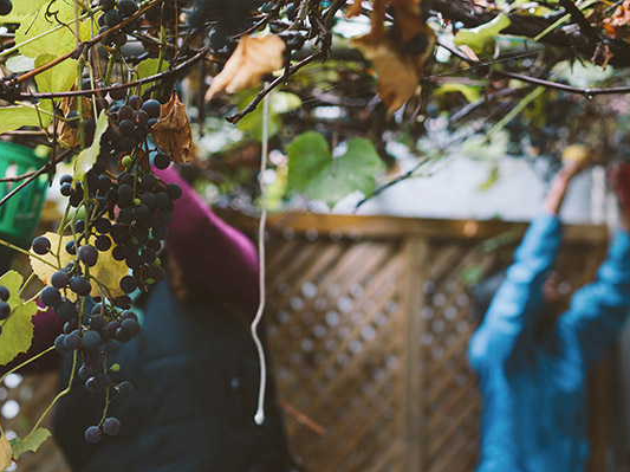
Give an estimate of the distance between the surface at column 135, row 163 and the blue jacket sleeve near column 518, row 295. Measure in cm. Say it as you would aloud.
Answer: two hundred twenty-two centimetres
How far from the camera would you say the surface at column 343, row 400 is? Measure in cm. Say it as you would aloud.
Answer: four hundred one centimetres
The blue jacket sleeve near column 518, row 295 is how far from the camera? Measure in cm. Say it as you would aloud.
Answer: three hundred three centimetres
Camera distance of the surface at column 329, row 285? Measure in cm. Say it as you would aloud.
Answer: four hundred five centimetres
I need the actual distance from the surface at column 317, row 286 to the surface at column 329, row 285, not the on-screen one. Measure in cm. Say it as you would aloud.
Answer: five centimetres
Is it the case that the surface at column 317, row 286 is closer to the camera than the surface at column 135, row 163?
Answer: no
